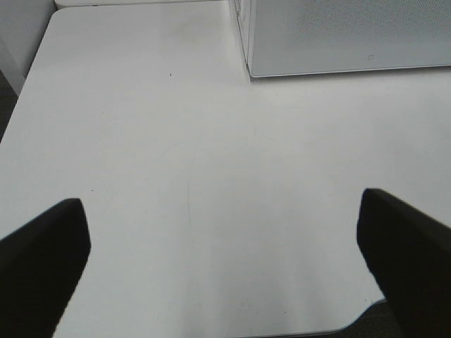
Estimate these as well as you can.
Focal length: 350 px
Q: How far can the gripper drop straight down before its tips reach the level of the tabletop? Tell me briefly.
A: The tips are 240mm up.
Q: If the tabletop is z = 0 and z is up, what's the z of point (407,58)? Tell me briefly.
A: Its height is 28mm.
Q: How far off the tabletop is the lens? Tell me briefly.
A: The camera is at 354mm.
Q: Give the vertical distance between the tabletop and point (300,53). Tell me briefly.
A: Its height is 52mm.
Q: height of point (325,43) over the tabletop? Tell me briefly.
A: It's 66mm up.
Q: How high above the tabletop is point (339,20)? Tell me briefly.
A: Its height is 99mm.
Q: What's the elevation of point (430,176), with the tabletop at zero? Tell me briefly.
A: Its height is 0mm.
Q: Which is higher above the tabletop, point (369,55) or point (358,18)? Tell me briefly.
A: It's point (358,18).
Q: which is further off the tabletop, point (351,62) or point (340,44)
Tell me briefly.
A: Point (340,44) is higher.
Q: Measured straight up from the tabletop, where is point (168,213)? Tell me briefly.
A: It's 0mm up.
